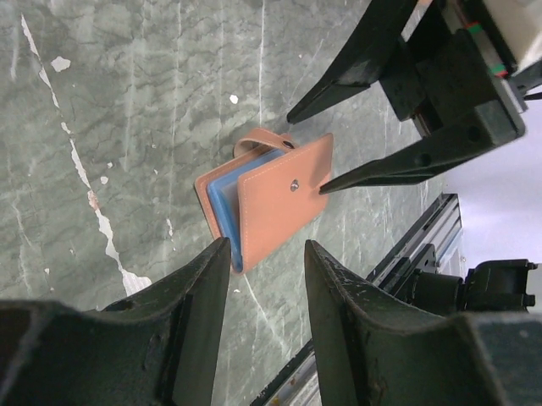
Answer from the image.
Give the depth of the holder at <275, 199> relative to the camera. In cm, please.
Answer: That's 22.2 cm.
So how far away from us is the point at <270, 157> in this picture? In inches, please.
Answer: Roughly 10.1 in from the viewpoint.
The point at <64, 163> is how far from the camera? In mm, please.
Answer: About 164 mm.
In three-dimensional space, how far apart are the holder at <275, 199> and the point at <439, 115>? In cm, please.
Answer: 11.4 cm
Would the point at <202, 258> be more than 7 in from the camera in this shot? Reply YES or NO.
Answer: NO
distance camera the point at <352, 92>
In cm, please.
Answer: 25.1 cm or so.
